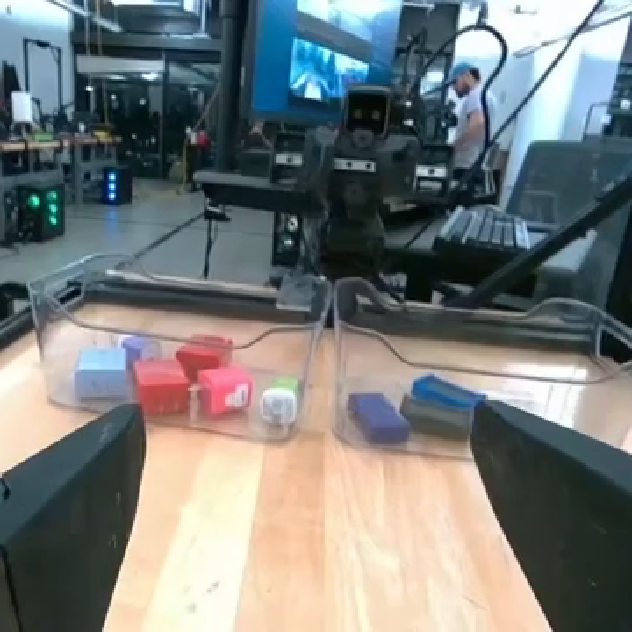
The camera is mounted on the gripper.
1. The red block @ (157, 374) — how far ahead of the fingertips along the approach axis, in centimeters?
Close to 33.7 centimeters.
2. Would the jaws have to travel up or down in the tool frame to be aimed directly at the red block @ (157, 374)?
It's down in the gripper's frame.
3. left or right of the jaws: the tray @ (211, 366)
Easy: left.
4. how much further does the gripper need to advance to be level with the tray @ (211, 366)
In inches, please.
About 14.7 inches, forward only.
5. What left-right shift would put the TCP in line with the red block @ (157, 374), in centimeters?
That's 9.3 centimeters to the left.
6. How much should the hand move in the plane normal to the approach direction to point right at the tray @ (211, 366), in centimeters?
The gripper should go 5.0 centimeters to the left and 15.8 centimeters down.
